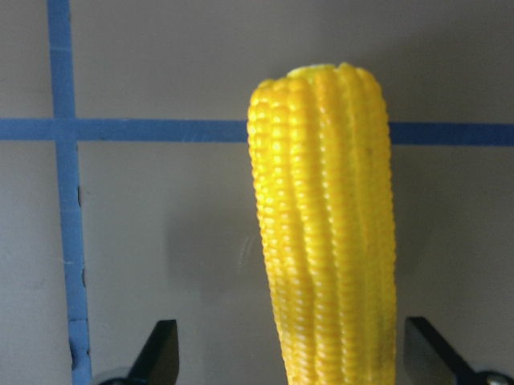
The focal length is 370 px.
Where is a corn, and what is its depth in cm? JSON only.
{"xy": [318, 130], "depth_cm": 12.1}
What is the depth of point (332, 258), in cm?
12.7
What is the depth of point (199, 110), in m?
0.165
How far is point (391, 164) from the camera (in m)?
0.167
